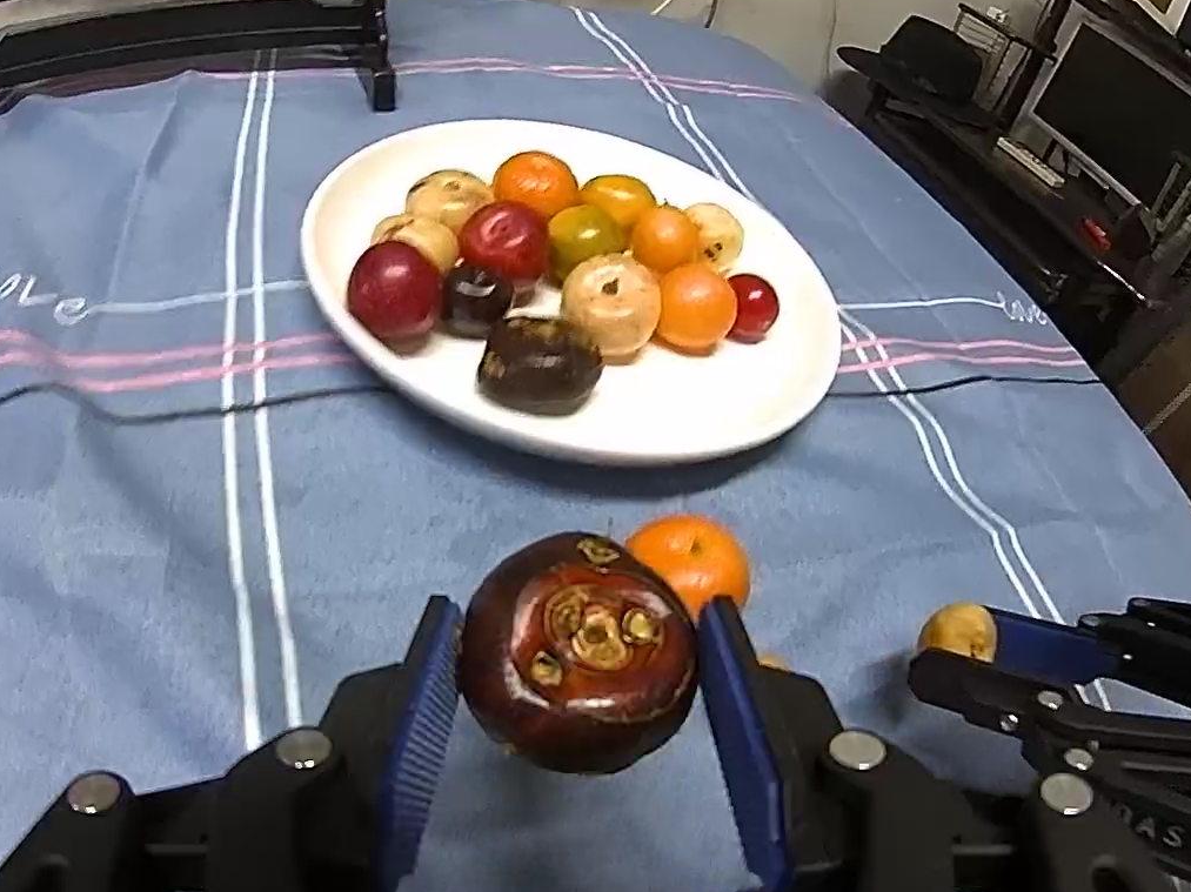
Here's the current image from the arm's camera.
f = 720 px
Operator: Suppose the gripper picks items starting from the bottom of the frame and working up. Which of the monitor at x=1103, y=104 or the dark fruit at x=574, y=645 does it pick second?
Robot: the monitor
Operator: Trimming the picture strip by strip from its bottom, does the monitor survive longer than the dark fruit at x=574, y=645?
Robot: yes
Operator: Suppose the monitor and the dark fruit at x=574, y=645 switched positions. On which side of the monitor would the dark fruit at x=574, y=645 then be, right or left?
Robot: right
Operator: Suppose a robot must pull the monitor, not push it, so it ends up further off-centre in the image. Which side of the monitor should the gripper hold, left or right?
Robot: right
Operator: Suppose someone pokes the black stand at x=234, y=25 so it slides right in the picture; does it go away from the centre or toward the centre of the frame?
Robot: toward the centre
